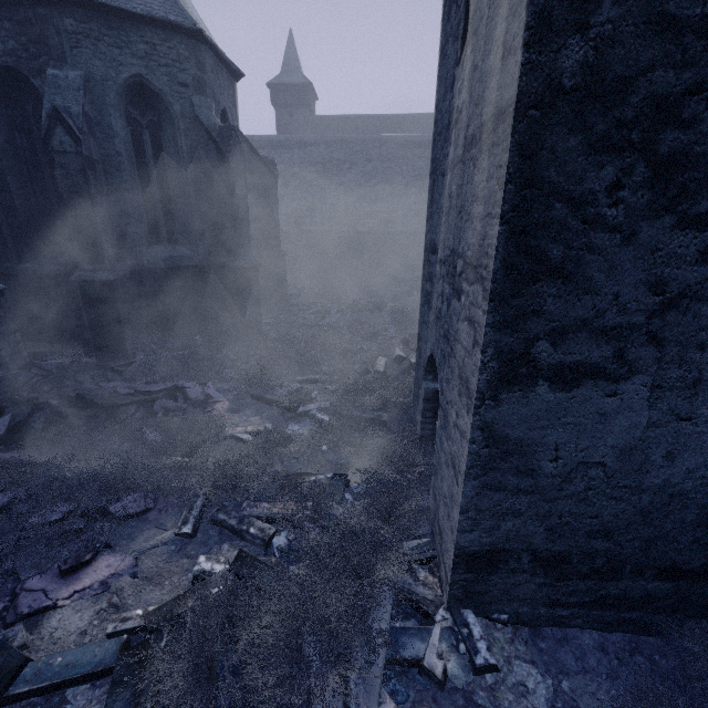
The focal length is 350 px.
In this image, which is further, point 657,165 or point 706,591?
point 706,591

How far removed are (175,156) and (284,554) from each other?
939 cm

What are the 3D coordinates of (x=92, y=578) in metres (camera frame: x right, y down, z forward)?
(-2.66, 2.27, 3.59)

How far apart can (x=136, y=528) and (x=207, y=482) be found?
0.88 m

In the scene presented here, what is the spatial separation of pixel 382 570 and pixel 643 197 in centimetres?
365

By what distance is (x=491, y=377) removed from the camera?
97.8 inches

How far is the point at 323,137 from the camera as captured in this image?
25.3 meters

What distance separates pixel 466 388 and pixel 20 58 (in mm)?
10868

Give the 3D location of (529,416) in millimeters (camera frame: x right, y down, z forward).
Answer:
(1271, 453, 2566)

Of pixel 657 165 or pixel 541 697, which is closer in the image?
pixel 657 165

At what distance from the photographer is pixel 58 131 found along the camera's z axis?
6480 millimetres

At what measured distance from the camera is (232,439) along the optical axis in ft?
19.4

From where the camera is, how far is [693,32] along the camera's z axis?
1.80 metres

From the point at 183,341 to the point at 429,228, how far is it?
300 inches

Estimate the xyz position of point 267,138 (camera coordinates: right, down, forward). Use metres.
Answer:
(-6.26, -15.51, 25.52)

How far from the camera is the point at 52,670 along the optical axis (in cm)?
280

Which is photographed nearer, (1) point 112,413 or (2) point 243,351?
(1) point 112,413

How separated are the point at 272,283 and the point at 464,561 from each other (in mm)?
11545

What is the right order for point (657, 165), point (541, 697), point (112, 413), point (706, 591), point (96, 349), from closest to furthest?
point (657, 165), point (541, 697), point (706, 591), point (112, 413), point (96, 349)

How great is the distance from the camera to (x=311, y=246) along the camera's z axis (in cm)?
2183

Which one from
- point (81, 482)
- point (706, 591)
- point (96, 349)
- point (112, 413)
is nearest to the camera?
point (706, 591)

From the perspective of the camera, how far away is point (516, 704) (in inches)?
107

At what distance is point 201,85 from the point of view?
8656mm
